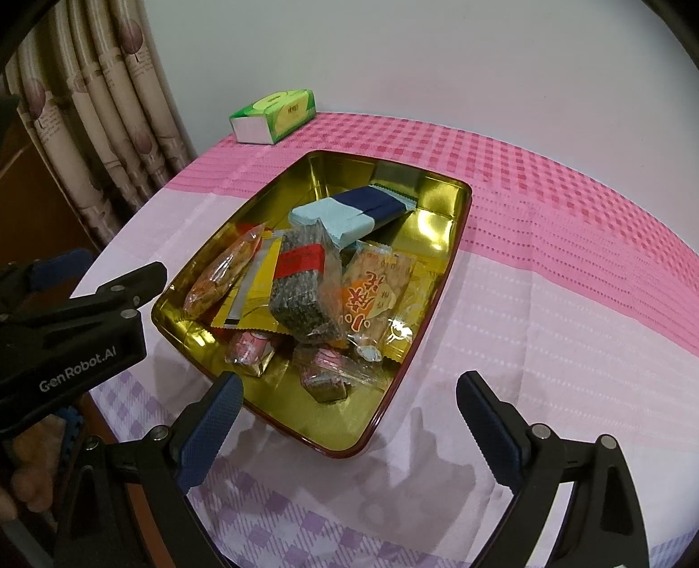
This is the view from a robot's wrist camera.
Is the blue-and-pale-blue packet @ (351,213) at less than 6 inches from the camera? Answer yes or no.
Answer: No
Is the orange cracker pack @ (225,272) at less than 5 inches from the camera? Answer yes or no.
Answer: No
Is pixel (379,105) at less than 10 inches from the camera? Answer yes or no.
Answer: No
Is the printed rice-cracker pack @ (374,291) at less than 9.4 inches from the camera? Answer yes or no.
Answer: Yes
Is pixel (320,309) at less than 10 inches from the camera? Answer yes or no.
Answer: Yes
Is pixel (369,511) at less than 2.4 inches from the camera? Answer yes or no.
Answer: No
